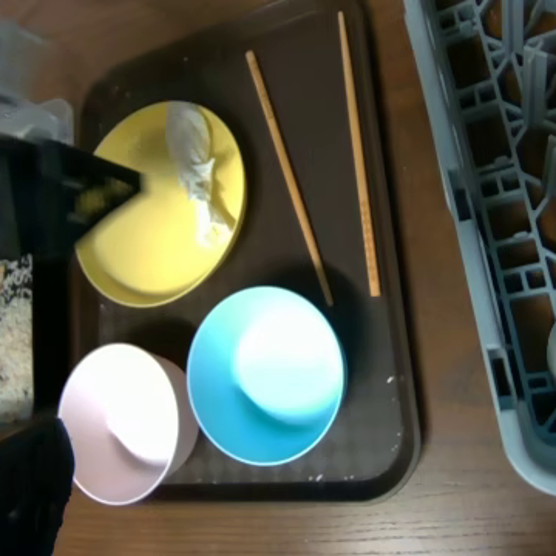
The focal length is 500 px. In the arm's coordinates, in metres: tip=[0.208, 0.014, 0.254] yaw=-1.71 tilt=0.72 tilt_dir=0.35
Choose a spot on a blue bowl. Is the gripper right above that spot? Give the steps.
Blue bowl: at (267, 360)
Where the gripper would land: (462, 398)
Offset right in the image ≈ -0.141 m
Offset up in the image ≈ 0.026 m
Image right, in the arm's axes = (cos(yaw), sin(yaw)) = (cos(-1.71), sin(-1.71)) = (-0.139, -0.990)
Image up, in the arm's axes = (-sin(yaw), cos(yaw)) = (0.990, -0.139)
Move = offset right × image right + offset up × image up = -0.141 × (-0.139, -0.990) + 0.026 × (0.990, -0.139) = (0.045, 0.136) m
New position = tip + move = (0.208, 0.014) + (0.045, 0.136) = (0.253, 0.150) m
Distance to move = √(0.045² + 0.136²) = 0.143 m
Lined up (within 0.02 m)? 0.143 ≥ 0.02, so no
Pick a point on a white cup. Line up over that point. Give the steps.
White cup: at (125, 414)
Where the gripper would land: (462, 398)
Offset right in the image ≈ -0.277 m
Offset up in the image ≈ -0.020 m
Image right, in the arm's axes = (cos(yaw), sin(yaw)) = (cos(-1.71), sin(-1.71)) = (-0.139, -0.990)
Image up, in the arm's axes = (-sin(yaw), cos(yaw)) = (0.990, -0.139)
Move = offset right × image right + offset up × image up = -0.277 × (-0.139, -0.990) + (-0.020) × (0.990, -0.139) = (0.019, 0.277) m
New position = tip + move = (0.208, 0.014) + (0.019, 0.277) = (0.227, 0.291) m
Distance to move = √(0.019² + 0.277²) = 0.278 m
Lined up already (within 0.02 m)? 0.278 ≥ 0.02, so no
